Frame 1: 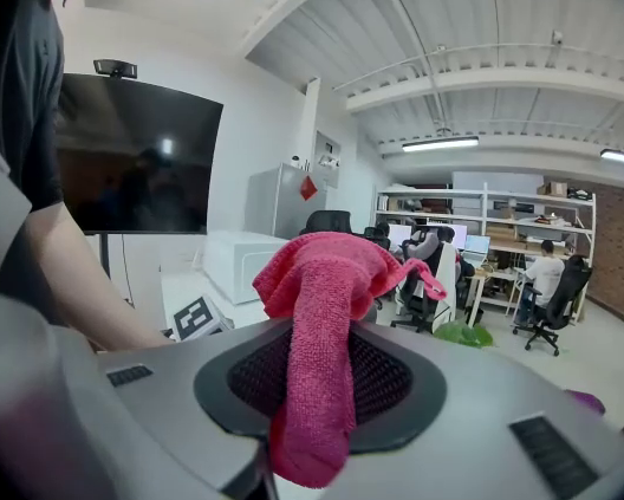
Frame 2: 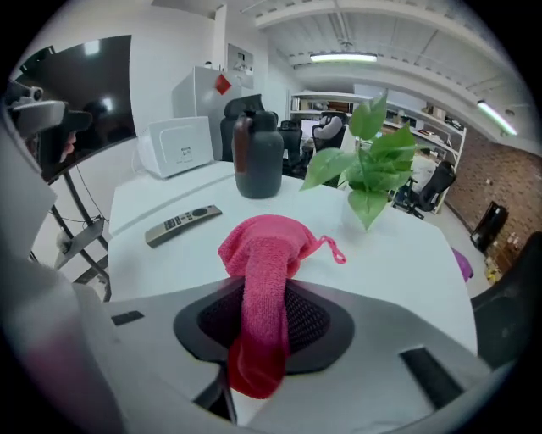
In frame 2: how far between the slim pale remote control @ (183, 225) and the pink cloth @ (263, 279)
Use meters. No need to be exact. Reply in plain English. As the crow flies, the slim pale remote control @ (183, 225) to the pink cloth @ (263, 279) is 0.2 m.
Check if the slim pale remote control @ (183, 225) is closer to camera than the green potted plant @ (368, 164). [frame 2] No
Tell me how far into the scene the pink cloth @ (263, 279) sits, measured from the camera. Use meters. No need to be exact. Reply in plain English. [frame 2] Seen from the camera, the pink cloth @ (263, 279) lies at a depth of 0.1 m.
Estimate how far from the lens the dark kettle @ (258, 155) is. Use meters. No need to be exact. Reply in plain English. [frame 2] The distance between the lens and the dark kettle @ (258, 155) is 0.3 m.
